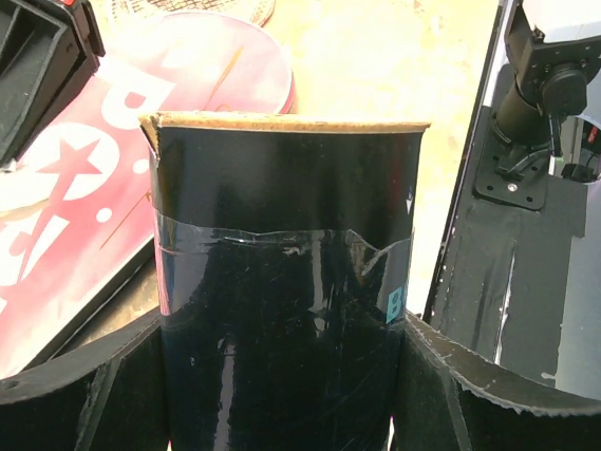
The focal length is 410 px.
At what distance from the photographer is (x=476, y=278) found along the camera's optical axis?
381 millimetres

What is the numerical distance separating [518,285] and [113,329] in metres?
0.374

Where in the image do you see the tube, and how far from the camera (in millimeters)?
[285, 299], 84 millimeters

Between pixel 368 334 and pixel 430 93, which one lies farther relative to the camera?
pixel 430 93

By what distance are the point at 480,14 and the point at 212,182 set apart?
0.622m

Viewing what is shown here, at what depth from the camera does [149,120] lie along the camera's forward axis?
0.083 m

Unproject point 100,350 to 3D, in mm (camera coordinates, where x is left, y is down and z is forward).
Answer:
(45, 28, 91)

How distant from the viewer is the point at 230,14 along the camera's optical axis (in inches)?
19.92

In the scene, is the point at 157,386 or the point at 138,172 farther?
the point at 138,172

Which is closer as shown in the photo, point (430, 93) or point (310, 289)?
point (310, 289)

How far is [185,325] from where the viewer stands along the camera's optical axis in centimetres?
9.2

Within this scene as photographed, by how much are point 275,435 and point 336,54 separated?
0.518 metres

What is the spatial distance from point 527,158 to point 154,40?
1.449 ft

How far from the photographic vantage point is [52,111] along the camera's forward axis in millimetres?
231

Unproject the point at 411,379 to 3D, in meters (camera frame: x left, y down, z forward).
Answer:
(-0.021, 0.030, 0.078)

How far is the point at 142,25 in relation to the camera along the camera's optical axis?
1.689ft

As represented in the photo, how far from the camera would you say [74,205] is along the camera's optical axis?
0.411 meters

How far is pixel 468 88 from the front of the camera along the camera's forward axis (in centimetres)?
50.2
